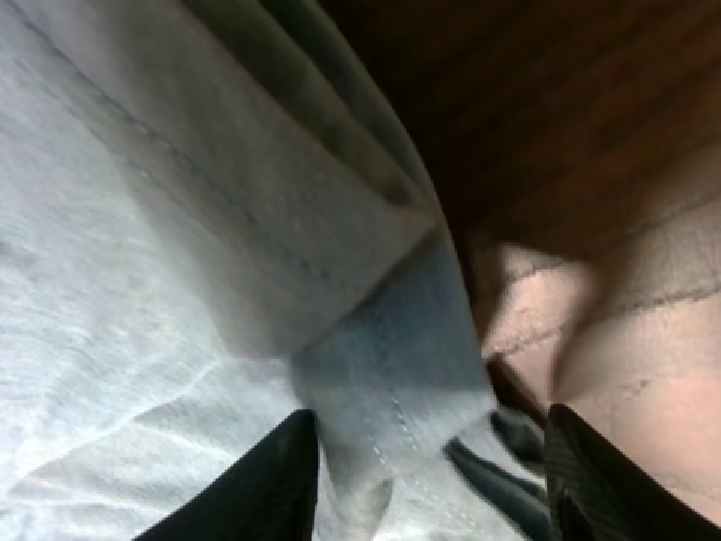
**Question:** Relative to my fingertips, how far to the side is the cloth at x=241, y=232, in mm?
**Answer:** 33 mm to the left

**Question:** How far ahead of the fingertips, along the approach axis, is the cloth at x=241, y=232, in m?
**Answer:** 0.010 m

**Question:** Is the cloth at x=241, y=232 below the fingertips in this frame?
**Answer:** no

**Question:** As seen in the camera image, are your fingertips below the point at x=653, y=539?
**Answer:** no

